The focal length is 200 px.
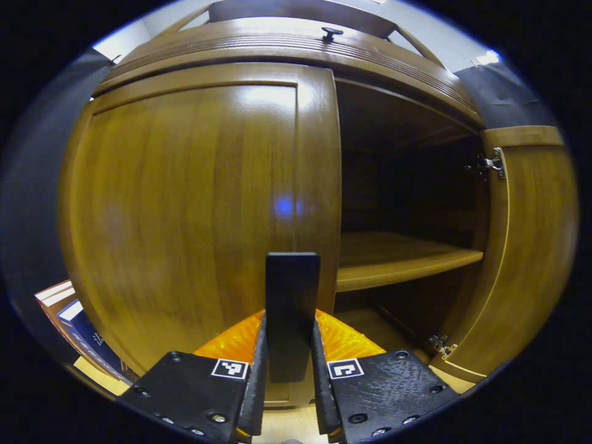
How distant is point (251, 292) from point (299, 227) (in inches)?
2.54

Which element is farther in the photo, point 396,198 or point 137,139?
point 396,198

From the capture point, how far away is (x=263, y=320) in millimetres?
115

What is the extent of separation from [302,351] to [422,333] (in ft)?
1.187

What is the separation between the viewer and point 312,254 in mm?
112

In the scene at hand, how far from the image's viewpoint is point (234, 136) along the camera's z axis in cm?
12.2

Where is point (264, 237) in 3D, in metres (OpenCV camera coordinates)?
(-0.021, 0.012, 0.132)

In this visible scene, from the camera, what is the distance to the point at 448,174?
0.883ft

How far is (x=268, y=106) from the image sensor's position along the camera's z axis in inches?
4.92

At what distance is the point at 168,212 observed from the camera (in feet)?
0.380

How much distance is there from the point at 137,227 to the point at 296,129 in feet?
0.472

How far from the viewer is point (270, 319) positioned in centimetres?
11.1

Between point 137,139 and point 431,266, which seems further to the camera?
point 431,266

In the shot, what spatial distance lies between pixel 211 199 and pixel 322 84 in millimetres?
141

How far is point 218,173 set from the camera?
122 mm

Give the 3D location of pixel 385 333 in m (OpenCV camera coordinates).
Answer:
(0.221, 0.308, 0.375)

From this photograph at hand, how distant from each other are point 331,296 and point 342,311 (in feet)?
1.444

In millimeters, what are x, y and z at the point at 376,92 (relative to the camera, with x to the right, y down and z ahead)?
(90, -163, 161)

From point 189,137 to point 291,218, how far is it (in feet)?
0.328

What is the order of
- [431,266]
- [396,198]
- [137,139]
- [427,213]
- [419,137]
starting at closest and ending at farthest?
[137,139] → [431,266] → [419,137] → [427,213] → [396,198]

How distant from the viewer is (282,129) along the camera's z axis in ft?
0.422

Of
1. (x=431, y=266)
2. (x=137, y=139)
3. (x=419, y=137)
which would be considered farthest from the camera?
(x=419, y=137)

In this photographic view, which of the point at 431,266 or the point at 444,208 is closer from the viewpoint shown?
the point at 431,266
